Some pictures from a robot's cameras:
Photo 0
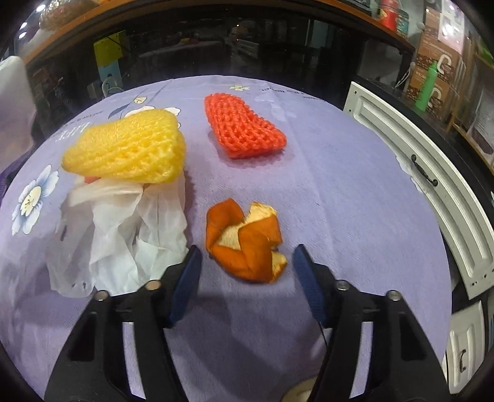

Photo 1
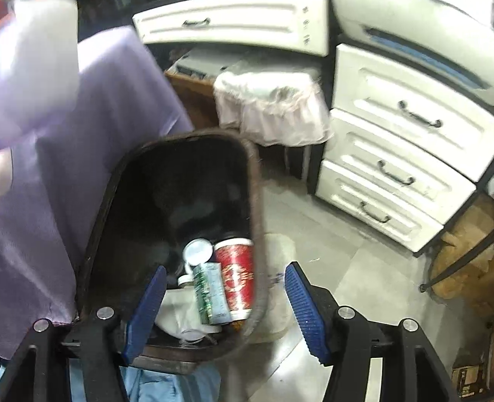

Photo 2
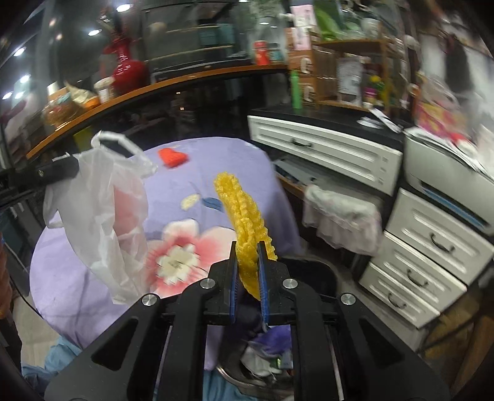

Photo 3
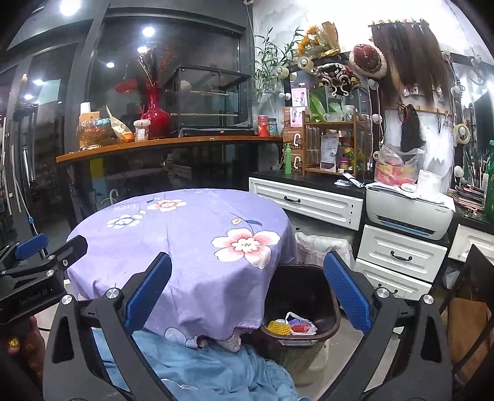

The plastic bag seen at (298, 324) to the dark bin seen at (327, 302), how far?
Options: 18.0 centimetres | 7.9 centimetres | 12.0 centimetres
12.0 centimetres
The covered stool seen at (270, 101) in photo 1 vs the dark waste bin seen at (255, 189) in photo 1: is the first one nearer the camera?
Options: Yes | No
No
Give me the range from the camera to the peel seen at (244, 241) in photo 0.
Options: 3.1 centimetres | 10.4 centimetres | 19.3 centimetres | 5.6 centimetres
10.4 centimetres
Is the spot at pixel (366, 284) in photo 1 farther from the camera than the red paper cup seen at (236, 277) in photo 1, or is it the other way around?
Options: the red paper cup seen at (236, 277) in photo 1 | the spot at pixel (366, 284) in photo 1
the spot at pixel (366, 284) in photo 1
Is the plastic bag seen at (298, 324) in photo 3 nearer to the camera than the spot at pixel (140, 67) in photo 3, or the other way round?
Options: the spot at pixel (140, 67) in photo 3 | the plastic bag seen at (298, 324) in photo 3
the plastic bag seen at (298, 324) in photo 3
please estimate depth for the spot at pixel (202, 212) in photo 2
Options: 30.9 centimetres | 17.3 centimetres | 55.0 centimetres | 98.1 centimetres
30.9 centimetres
